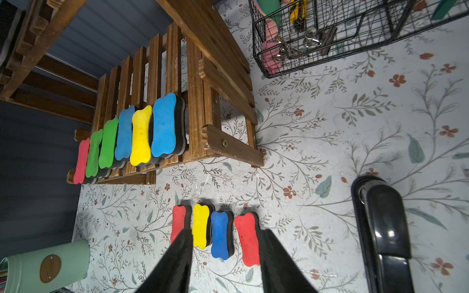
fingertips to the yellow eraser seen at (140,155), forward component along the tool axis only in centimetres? 11.3 cm.
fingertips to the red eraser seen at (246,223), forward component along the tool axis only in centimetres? 12.6 cm.
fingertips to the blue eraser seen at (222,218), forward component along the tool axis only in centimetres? 14.5 cm.
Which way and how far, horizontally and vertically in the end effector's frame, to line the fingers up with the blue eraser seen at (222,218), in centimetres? Left 1.0 cm / down 15.5 cm.
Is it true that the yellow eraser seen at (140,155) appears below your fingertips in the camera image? No.
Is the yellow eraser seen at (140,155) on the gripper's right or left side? Left.
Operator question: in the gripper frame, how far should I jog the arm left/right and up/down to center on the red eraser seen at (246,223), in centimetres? Right 3.1 cm / down 14.4 cm.
